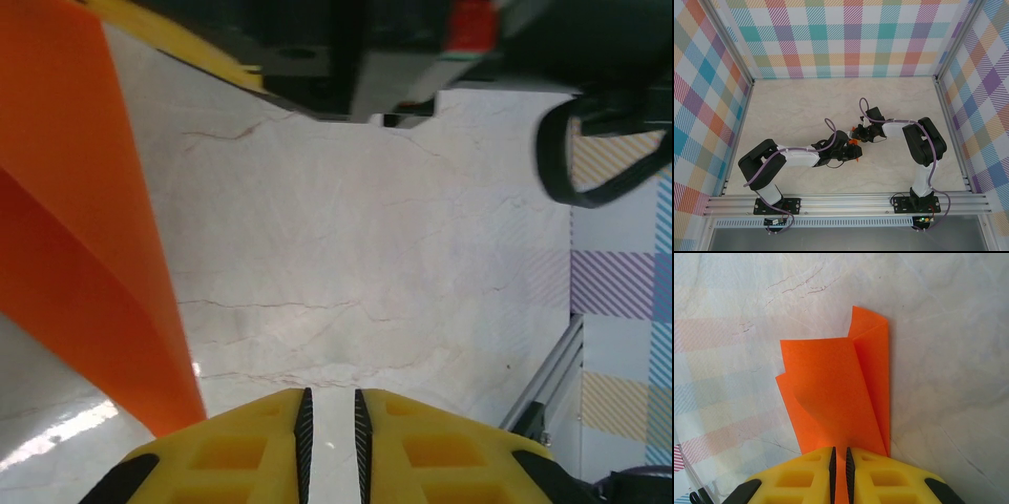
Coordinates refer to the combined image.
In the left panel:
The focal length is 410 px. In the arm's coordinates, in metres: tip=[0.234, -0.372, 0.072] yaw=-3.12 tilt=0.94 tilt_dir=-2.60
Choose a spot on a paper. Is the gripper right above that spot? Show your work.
Paper: at (74, 242)
Spot straight below the gripper: (199, 363)
Error right in the picture ≈ -0.034 m
Error up in the picture ≈ 0.038 m
Picture right, in the arm's axes = (cos(yaw), sin(yaw)) = (cos(-3.12), sin(-3.12)) = (-1.000, -0.022)
Picture up, in the arm's axes = (-sin(yaw), cos(yaw)) = (0.022, -1.000)
Move = error right * picture right + error up * picture up = -0.034 * (-1.000, -0.022) + 0.038 * (0.022, -1.000) = (0.035, -0.037) m
Target = tip + move = (0.234, -0.372) + (0.035, -0.037) = (0.269, -0.409) m
Length of the move = sqrt(0.035^2 + (-0.037)^2) = 0.051 m
Lined up (within 0.02 m)? 0.051 >= 0.02, so no
